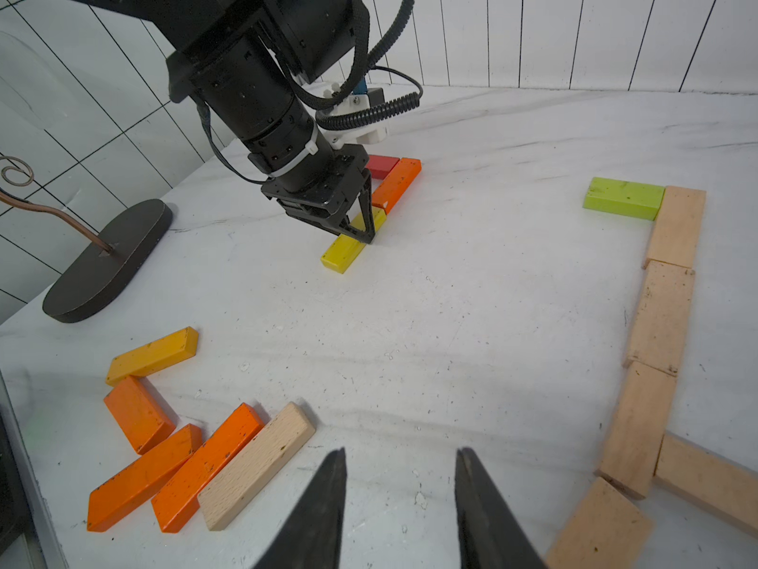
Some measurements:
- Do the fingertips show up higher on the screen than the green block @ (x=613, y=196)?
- no
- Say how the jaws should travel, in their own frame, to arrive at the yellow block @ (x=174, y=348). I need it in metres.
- left: 0.235 m, down: 0.116 m, forward: 0.203 m
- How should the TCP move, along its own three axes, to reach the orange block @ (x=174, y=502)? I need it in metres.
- left: 0.170 m, down: 0.156 m, forward: 0.082 m
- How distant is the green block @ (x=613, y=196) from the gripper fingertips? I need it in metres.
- about 0.318 m
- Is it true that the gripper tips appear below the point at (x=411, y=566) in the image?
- no
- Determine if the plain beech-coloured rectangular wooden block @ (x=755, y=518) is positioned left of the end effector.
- no
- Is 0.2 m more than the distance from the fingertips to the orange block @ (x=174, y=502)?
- no
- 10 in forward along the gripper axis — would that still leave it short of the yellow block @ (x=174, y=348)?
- no
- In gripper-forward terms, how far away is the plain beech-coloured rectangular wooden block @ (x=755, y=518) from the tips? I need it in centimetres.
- about 3.4 cm
